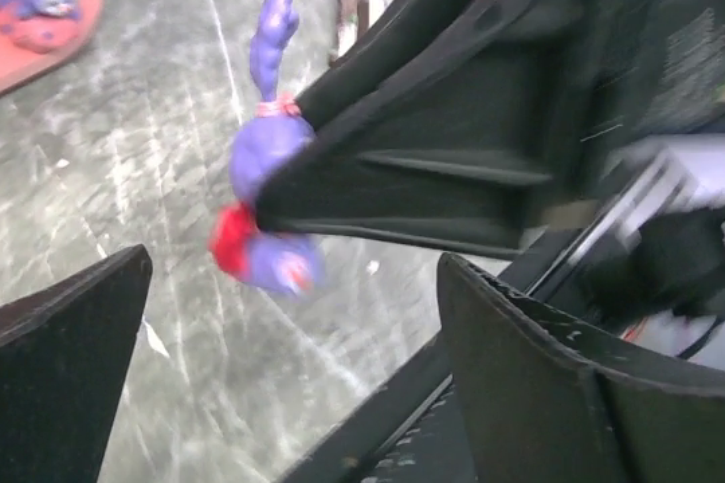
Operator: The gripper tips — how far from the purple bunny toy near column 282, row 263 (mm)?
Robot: Distance is 7 millimeters.
